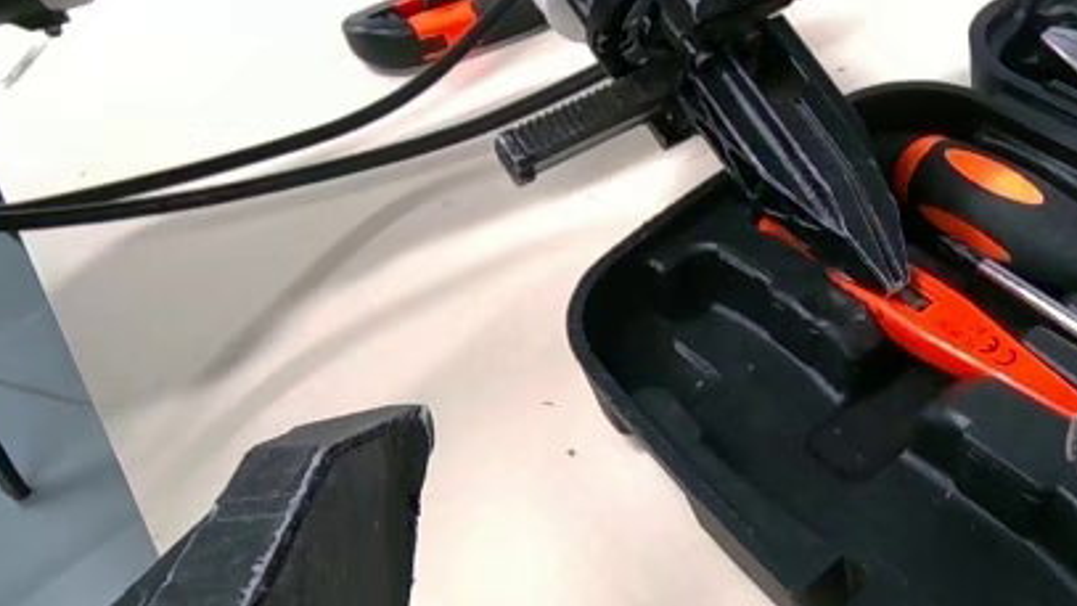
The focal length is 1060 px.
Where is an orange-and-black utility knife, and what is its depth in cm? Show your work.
Location: (927, 316)
Edges: (943, 369), (981, 312)
Size in pixels = sqrt((981 - 943)^2 + (369 - 312)^2) = 69 px
Physical size: about 1.7 cm
Depth = focal length * physical size / size in pixels = 1060 * 1.7 / 69 = 26.1 cm
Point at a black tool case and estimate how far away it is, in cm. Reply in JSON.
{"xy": [903, 506], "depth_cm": 22.8}
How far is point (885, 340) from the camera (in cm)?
25.1
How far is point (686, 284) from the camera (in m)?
0.272
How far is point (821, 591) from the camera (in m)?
0.205
